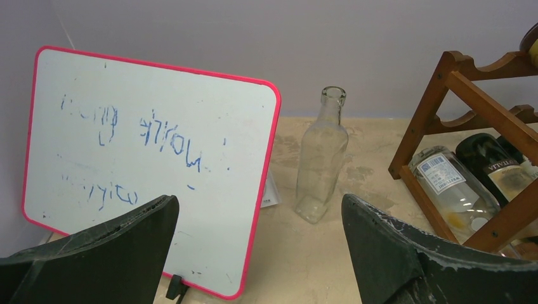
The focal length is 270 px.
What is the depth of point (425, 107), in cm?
45.3
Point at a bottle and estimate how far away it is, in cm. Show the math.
Pixel: (323, 142)
Edges: (301, 149), (343, 159)
Size in pixels = sqrt((343 - 301)^2 + (159 - 149)^2) = 43 px
True size ≈ 6.3 cm
Distance from the camera = focal length * true size / size in pixels = 270 * 6.3 / 43 = 39.6 cm
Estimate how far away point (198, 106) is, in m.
0.36
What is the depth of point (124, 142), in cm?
40.1
